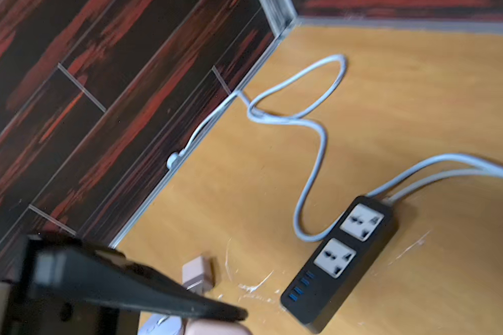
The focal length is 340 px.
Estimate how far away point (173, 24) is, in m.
0.664
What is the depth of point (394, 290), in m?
0.361
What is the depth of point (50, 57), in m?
0.577
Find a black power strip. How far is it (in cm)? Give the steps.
Position in the image: (312, 298)
Opposite edges: (297, 318), (383, 202)
Size in the image = √((383 - 297)² + (318 - 202)²) = 144 px
True size ≈ 15.5 cm
Distance = focal length × true size / size in the image = 340 × 15.5 / 144 = 36.6 cm
